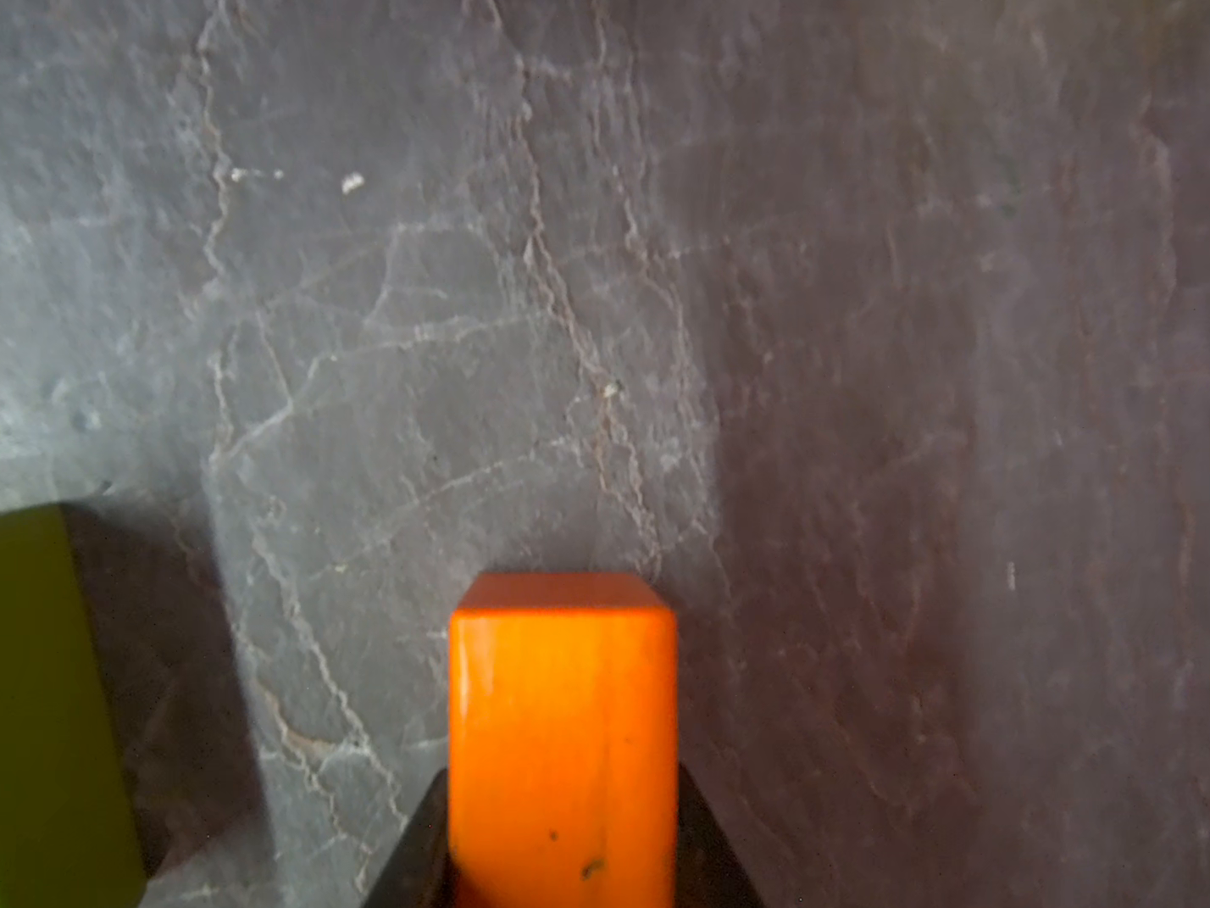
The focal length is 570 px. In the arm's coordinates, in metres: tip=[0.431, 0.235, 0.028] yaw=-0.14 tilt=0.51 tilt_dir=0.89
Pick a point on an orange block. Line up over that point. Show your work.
Orange block: pixel (561, 643)
Going straight down, the gripper lands at: (553, 807)
Offset right in the image ≈ -0.005 m
Offset up in the image ≈ 0.033 m
Image right, in the arm's axes = (cos(yaw), sin(yaw)) = (cos(-0.14), sin(-0.14)) = (0.990, -0.140)
Image up, in the arm's axes = (-sin(yaw), cos(yaw)) = (0.140, 0.990)
Move = offset right · image right + offset up · image up = -0.005 · (0.990, -0.140) + 0.033 · (0.140, 0.990) = (0.000, 0.033) m
New position = tip + move = (0.431, 0.235) + (0.000, 0.033) = (0.431, 0.268) m
Distance to move = √(0.000² + 0.033²) = 0.033 m
Already lined up (within 0.02 m)? 0.033 ≥ 0.02, so no
